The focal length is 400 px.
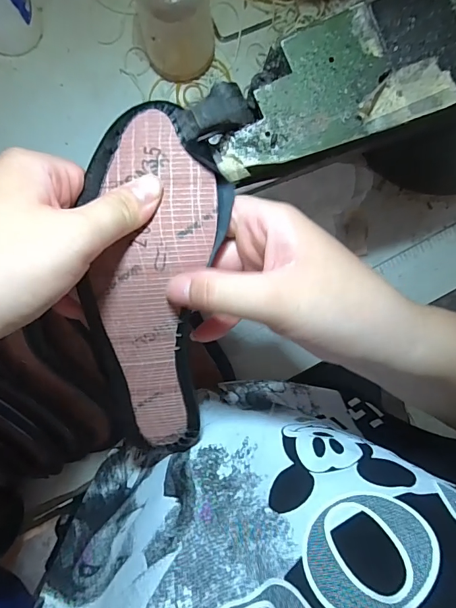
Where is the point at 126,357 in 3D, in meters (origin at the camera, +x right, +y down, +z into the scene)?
(-0.061, 0.032, 0.241)

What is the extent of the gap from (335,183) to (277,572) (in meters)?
0.335

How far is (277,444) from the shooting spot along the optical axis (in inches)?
10.06

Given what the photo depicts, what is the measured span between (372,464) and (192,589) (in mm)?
113

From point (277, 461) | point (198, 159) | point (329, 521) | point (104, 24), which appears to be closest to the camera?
point (329, 521)

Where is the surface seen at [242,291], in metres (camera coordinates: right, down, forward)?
(0.007, -0.006, 0.189)

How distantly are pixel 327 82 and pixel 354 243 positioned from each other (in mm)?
214

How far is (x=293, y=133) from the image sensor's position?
0.225 m

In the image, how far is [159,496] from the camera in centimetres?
25.9

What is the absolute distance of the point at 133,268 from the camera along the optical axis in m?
0.214

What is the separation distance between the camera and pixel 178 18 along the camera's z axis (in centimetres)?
30.7

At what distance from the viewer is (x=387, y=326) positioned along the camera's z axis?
0.186 meters

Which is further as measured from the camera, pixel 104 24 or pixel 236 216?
pixel 104 24

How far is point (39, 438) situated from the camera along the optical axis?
376mm

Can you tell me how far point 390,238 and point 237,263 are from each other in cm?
26.0

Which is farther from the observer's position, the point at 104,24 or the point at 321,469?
the point at 104,24

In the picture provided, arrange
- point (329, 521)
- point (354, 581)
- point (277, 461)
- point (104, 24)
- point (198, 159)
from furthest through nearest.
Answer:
point (104, 24) → point (277, 461) → point (198, 159) → point (329, 521) → point (354, 581)

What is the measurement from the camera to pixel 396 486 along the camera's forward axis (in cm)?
20.2

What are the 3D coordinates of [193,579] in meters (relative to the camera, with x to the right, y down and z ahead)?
(-0.017, 0.135, 0.197)

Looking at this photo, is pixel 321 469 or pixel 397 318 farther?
pixel 321 469

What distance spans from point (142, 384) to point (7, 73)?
12.94 inches

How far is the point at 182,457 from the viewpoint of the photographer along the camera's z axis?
0.286m

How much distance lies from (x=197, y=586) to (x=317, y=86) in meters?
0.267
